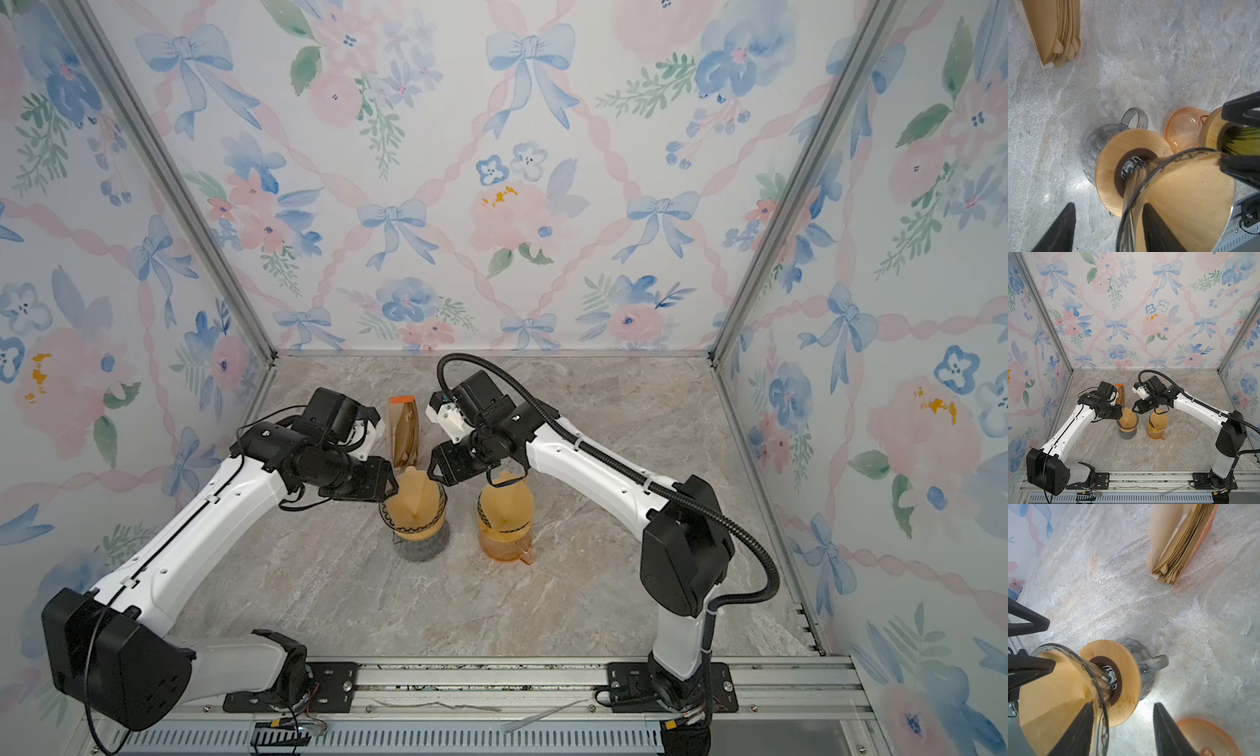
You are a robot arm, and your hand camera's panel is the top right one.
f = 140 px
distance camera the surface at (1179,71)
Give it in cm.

31.2 cm

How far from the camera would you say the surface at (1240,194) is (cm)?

43.0 cm

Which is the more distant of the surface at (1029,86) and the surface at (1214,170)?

the surface at (1029,86)

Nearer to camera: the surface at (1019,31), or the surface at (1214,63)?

the surface at (1019,31)

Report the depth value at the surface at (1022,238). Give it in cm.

20.6 cm

